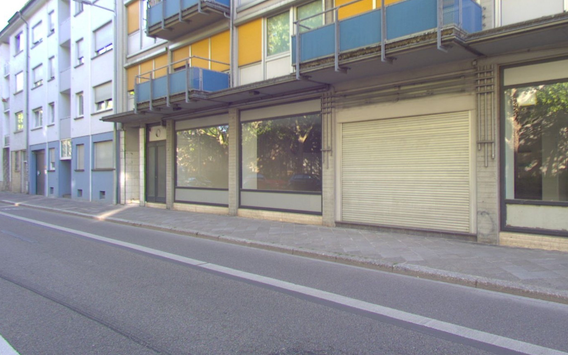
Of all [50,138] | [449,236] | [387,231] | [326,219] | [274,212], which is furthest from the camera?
[50,138]

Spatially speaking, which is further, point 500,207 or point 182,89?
point 182,89

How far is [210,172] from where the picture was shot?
56.7 ft

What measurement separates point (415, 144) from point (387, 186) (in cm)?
115

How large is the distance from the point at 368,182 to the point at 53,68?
24661 mm

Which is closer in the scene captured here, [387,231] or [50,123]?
[387,231]

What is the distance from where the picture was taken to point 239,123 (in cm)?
1322

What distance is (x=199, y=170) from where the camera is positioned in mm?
16951

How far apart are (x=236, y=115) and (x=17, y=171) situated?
26910mm

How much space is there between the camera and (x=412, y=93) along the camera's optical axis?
872 cm

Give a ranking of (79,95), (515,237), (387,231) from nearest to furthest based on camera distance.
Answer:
(515,237)
(387,231)
(79,95)

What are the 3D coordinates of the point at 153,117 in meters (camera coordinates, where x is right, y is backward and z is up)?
(-5.16, -16.75, 2.32)

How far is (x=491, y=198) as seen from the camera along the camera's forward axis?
7.61 m

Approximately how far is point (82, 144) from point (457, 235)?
67.3ft

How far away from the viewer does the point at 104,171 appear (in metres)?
20.4

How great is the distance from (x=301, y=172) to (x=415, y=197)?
1249 cm

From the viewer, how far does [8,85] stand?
3596 cm

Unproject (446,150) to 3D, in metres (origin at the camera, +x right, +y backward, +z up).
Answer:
(3.40, -8.33, 0.54)

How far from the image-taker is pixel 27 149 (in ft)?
99.1

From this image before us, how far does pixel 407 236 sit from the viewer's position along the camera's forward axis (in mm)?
8859

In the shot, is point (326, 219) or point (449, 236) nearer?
point (449, 236)

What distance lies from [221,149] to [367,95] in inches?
370

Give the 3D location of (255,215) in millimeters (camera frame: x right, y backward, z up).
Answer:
(-826, -12670, -1100)
